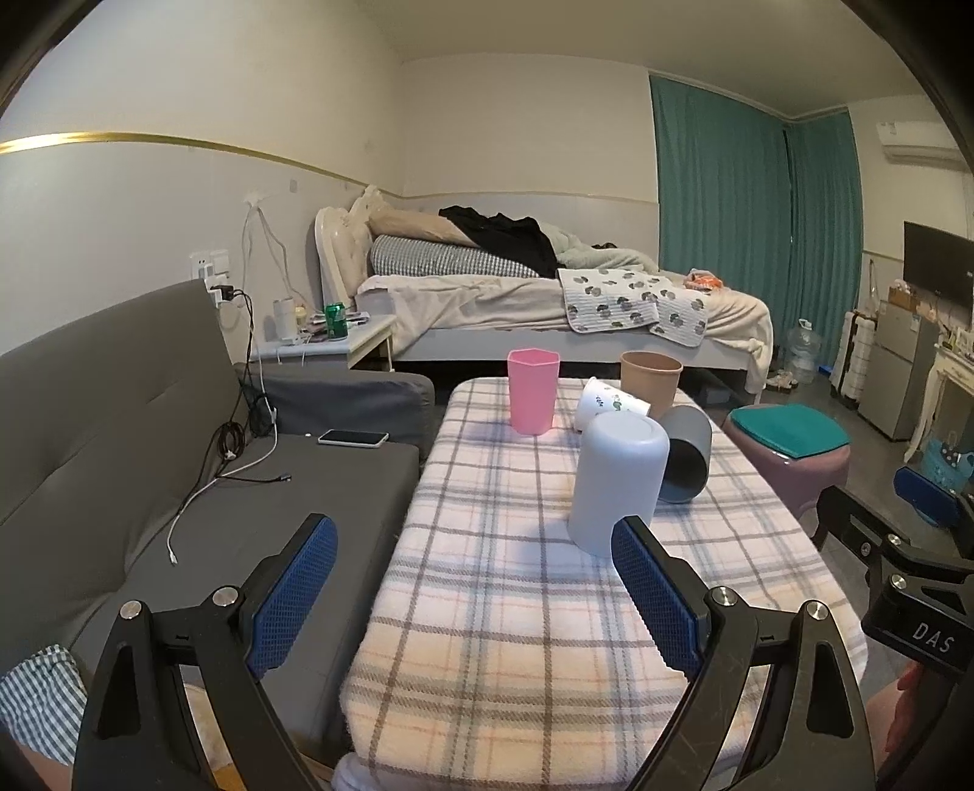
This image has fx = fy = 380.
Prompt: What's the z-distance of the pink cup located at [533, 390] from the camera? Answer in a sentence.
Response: The pink cup located at [533, 390] is at a depth of 44 centimeters.

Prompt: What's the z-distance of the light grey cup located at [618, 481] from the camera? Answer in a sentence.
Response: The light grey cup located at [618, 481] is at a depth of 25 centimeters.

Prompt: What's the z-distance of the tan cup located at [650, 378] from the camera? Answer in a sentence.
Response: The tan cup located at [650, 378] is at a depth of 43 centimeters.

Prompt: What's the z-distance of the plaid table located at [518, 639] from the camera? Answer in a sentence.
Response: The plaid table located at [518, 639] is at a depth of 21 centimeters.

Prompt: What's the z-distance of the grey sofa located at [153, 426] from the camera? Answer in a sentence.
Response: The grey sofa located at [153, 426] is at a depth of 55 centimeters.

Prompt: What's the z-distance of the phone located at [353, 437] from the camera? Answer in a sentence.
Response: The phone located at [353, 437] is at a depth of 87 centimeters.

